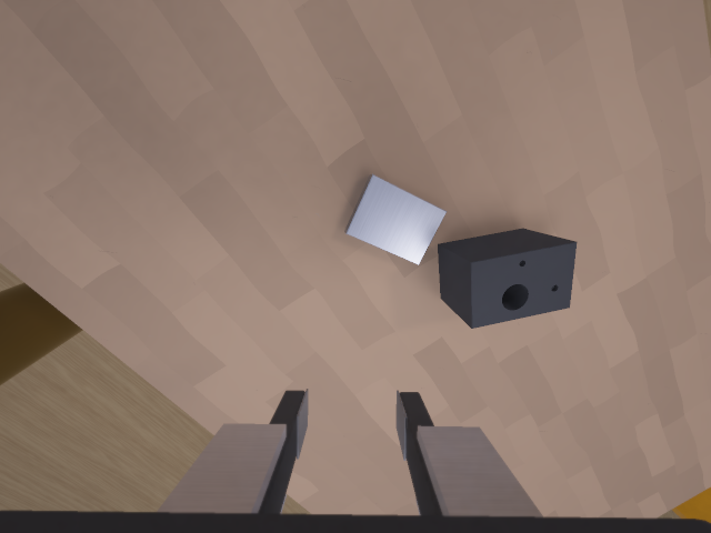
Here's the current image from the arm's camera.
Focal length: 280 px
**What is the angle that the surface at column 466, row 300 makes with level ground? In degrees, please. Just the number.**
89

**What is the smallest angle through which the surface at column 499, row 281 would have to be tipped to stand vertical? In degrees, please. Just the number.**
90

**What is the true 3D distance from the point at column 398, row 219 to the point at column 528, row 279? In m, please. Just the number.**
0.109

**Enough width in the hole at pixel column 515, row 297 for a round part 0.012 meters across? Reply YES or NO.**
YES

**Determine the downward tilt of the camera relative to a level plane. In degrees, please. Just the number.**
71

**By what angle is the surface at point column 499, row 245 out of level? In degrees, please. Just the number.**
90

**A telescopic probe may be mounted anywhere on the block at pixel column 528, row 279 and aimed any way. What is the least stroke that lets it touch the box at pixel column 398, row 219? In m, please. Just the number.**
0.013

